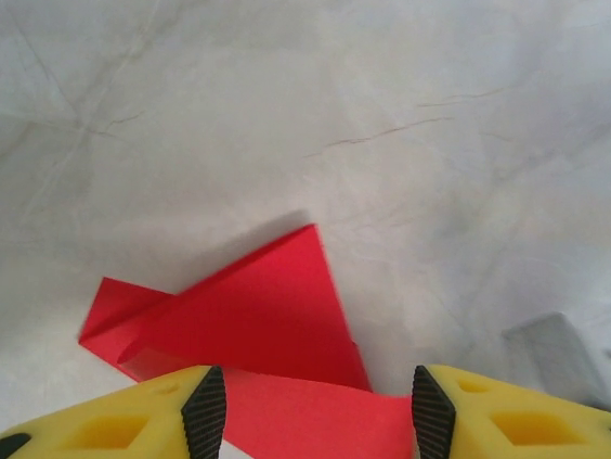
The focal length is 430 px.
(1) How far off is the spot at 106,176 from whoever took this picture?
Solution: 0.111 m
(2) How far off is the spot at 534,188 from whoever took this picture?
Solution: 0.217 m
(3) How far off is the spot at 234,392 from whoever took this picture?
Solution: 0.132 m
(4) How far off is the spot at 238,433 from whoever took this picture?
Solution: 0.139 m
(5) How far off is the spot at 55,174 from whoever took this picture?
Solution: 0.105 m
